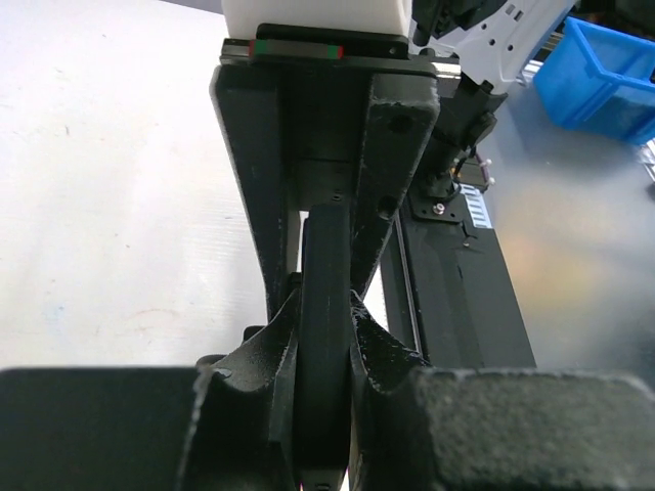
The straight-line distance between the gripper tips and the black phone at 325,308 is 4.8 cm.
